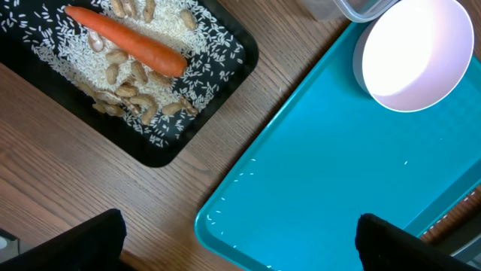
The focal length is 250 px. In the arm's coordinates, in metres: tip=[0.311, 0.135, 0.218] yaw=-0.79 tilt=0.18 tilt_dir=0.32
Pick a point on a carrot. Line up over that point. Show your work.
Carrot: at (151, 52)
Going straight down, the gripper lands at: (226, 111)
Error right in the image ~ -0.080 m
Error up in the image ~ 0.069 m
Image right, in the arm's axes = (cos(yaw), sin(yaw)) = (cos(-0.79), sin(-0.79)) = (0.704, -0.710)
Image up, in the arm's axes = (-sin(yaw), cos(yaw)) = (0.710, 0.704)
Move = error right * image right + error up * image up = -0.080 * (0.704, -0.710) + 0.069 * (0.710, 0.704) = (-0.007, 0.105) m
New position = tip + move = (0.311, 0.135) + (-0.007, 0.105) = (0.304, 0.240) m
Length of the move = sqrt((-0.007)**2 + 0.105**2) = 0.105 m
Already lined up (within 0.02 m)? 0.105 >= 0.02, so no
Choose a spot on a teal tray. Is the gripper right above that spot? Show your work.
Teal tray: at (344, 159)
Going straight down, the gripper lands at: (226, 111)
Error right in the image ~ 0.163 m
Error up in the image ~ -0.067 m
Image right, in the arm's axes = (cos(yaw), sin(yaw)) = (cos(-0.79), sin(-0.79)) = (0.704, -0.710)
Image up, in the arm's axes = (-sin(yaw), cos(yaw)) = (0.710, 0.704)
Move = error right * image right + error up * image up = 0.163 * (0.704, -0.710) + (-0.067) * (0.710, 0.704) = (0.067, -0.163) m
New position = tip + move = (0.311, 0.135) + (0.067, -0.163) = (0.378, -0.028) m
Length of the move = sqrt(0.067**2 + (-0.163)**2) = 0.176 m
Lined up (within 0.02 m)? 0.176 >= 0.02, so no
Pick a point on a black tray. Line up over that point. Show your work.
Black tray: at (19, 59)
Going straight down, the gripper lands at: (226, 111)
Error right in the image ~ -0.224 m
Error up in the image ~ 0.061 m
Image right, in the arm's axes = (cos(yaw), sin(yaw)) = (cos(-0.79), sin(-0.79)) = (0.704, -0.710)
Image up, in the arm's axes = (-sin(yaw), cos(yaw)) = (0.710, 0.704)
Move = error right * image right + error up * image up = -0.224 * (0.704, -0.710) + 0.061 * (0.710, 0.704) = (-0.114, 0.202) m
New position = tip + move = (0.311, 0.135) + (-0.114, 0.202) = (0.197, 0.337) m
Length of the move = sqrt((-0.114)**2 + 0.202**2) = 0.232 m
Already lined up (within 0.02 m)? 0.232 >= 0.02, so no
